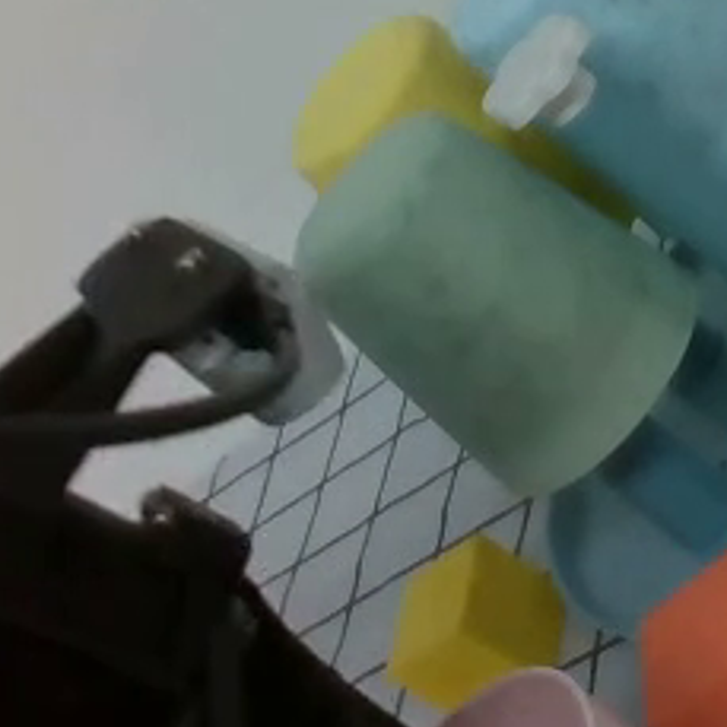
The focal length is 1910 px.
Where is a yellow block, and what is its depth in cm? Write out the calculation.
Location: (477, 620)
Edge pixels: (392, 653), (552, 583)
Size in the image = √((552 - 392)² + (653 - 583)²) = 175 px
Real size ≈ 5.1 cm
Depth = focal length × real size / size in the image = 1910 × 5.1 / 175 = 55.7 cm
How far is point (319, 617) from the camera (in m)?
0.705
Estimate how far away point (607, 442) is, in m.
0.497
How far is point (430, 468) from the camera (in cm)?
70.8
